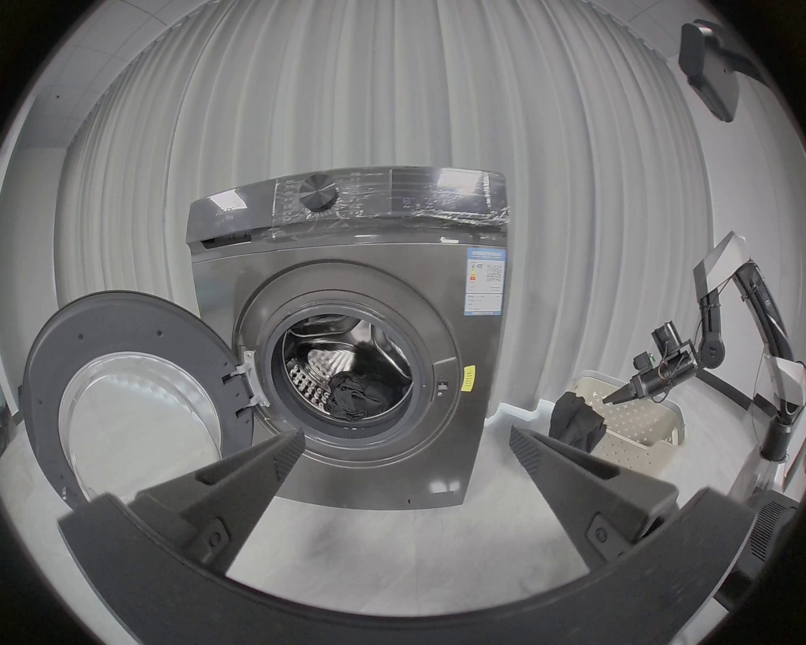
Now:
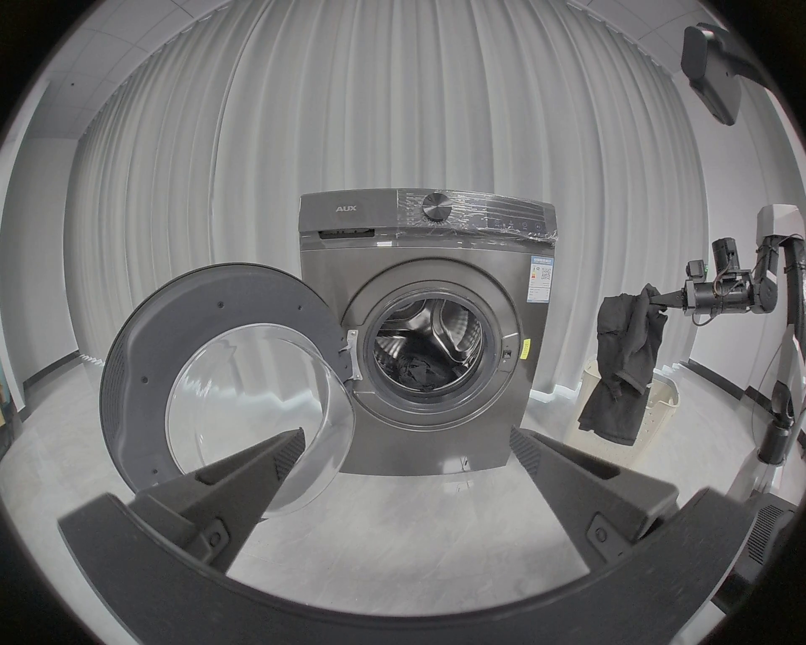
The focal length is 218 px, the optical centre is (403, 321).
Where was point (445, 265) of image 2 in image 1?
[340, 268]
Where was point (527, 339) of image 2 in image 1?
[469, 365]
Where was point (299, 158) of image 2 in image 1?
[240, 159]
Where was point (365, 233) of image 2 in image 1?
[244, 237]
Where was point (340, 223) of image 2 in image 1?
[220, 229]
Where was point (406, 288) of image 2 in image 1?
[296, 302]
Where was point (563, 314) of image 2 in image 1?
[547, 319]
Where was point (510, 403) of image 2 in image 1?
[456, 442]
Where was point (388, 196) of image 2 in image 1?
[269, 188]
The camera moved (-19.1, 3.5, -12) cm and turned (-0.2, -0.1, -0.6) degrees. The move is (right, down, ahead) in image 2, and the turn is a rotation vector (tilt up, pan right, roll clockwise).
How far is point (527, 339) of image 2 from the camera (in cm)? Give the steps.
In image 1: (469, 365)
Lens distortion: too large to triangulate
Depth: about 50.4 cm
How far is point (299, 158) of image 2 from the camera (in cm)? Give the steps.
In image 1: (240, 159)
Lens distortion: too large to triangulate
Depth: about 69.9 cm
